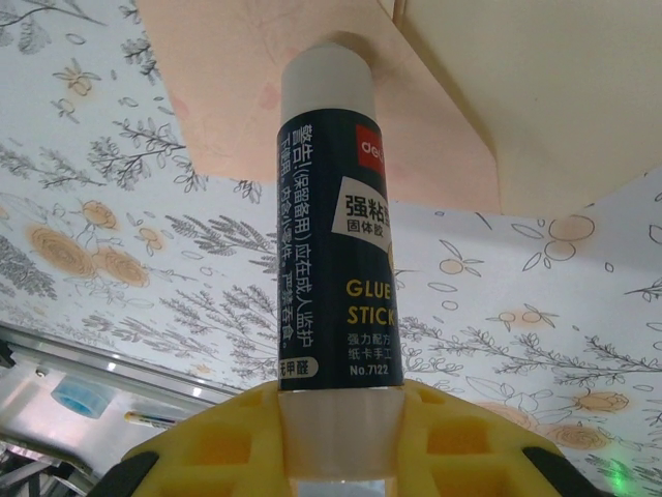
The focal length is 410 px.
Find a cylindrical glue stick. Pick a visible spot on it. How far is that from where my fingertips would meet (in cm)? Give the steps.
Where the fingertips would meet: pixel (339, 402), depth ~ 9.3 cm
Cylindrical glue stick: pixel (341, 399), depth ~ 7.3 cm
Ahead = object depth - fingertip depth = 7.3 - 9.3 = -2.0 cm
Right of the fingertips ~ 0.0 cm
Down from the fingertips ~ -0.8 cm
Straight-line distance = sqrt(ahead**2 + right**2 + down**2) = sqrt((-2.0)**2 + 0.0**2 + (-0.8)**2) = 2.2 cm
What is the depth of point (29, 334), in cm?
33.8
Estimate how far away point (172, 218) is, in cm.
18.0
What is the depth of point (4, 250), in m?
0.245
